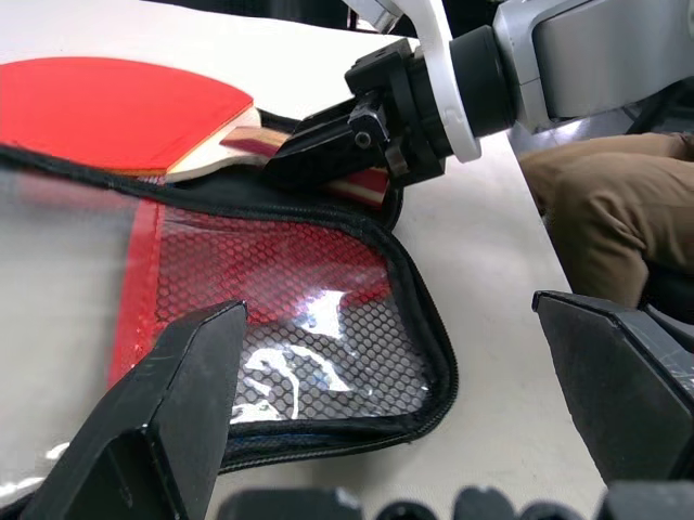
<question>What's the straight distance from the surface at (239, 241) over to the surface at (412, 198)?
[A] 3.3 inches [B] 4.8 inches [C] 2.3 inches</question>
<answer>B</answer>
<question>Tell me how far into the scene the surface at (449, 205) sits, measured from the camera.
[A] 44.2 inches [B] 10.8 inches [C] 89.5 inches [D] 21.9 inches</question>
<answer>B</answer>
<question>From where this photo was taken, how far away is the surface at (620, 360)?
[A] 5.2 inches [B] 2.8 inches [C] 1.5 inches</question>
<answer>B</answer>
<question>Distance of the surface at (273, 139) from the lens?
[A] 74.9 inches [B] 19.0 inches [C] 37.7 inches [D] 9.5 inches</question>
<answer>D</answer>
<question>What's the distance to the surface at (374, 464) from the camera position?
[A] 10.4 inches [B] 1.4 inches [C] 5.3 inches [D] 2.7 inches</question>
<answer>C</answer>
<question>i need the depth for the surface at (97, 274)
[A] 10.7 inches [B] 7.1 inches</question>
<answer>B</answer>
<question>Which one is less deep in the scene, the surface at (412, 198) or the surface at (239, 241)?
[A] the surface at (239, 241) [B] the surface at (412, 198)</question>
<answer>A</answer>
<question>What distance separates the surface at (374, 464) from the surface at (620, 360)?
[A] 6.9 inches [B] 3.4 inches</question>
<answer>B</answer>
